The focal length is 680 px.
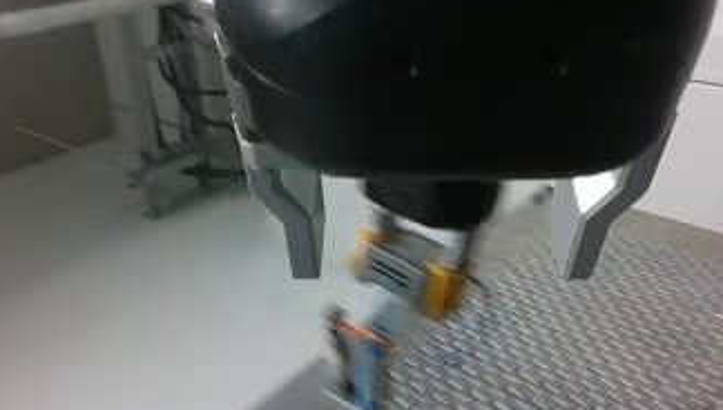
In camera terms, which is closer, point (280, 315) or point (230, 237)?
point (280, 315)

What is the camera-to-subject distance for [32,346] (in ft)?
5.466

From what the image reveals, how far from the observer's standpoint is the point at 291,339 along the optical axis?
1666 millimetres

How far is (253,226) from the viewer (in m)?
2.173

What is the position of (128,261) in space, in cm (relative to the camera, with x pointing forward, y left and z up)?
(200.4, 67.7, -16.6)

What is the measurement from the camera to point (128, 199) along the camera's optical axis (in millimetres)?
2363

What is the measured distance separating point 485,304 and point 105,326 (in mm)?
1376

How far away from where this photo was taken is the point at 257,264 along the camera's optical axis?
1.976 meters

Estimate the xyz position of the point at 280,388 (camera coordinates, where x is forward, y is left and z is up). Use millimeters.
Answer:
(509, 61, -138)

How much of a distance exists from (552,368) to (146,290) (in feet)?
5.039

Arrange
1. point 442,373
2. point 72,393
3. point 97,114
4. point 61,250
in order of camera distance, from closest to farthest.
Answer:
1. point 442,373
2. point 72,393
3. point 61,250
4. point 97,114

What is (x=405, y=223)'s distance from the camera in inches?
14.24

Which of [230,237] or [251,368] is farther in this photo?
[230,237]

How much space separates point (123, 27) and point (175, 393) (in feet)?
3.518

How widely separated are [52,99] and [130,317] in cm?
125.6

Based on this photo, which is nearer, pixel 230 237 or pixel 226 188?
pixel 230 237

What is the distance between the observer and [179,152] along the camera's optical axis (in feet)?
7.227

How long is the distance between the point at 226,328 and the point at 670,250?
1.251 metres

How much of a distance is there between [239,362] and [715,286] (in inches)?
46.95

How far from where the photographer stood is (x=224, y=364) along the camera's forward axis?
1.597 m

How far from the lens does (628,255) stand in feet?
2.209

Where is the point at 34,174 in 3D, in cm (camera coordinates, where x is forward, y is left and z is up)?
(254.0, 119.2, 10.9)

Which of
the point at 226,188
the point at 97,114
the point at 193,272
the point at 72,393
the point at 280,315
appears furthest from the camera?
the point at 97,114
